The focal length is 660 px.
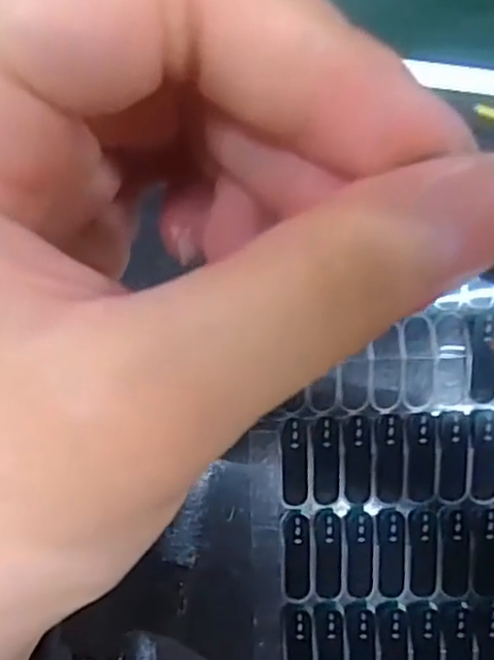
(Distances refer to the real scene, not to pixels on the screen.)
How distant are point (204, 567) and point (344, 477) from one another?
0.071m

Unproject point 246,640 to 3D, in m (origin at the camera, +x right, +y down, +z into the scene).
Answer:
(0.000, 0.133, 0.266)

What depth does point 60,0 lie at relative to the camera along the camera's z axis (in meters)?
0.068

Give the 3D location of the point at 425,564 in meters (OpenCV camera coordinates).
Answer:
(0.075, 0.099, 0.272)

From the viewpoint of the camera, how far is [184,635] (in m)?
0.266

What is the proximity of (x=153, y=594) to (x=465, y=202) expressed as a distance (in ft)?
0.771

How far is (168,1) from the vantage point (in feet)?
0.236

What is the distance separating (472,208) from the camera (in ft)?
0.260

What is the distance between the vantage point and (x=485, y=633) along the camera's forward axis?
26.3cm

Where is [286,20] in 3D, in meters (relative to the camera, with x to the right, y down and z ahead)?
(0.003, -0.029, 0.074)

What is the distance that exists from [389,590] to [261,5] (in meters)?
0.250

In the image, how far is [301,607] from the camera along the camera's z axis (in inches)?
10.43

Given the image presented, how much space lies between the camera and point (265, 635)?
0.872ft

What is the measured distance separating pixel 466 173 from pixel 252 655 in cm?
24.3

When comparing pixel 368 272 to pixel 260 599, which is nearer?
pixel 368 272

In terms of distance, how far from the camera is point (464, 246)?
80 mm

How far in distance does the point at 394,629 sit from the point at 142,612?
10.6 centimetres

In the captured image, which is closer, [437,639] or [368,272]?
[368,272]

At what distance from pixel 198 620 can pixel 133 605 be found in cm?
2.9

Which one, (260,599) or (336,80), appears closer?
(336,80)

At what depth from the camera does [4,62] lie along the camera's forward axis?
0.228ft
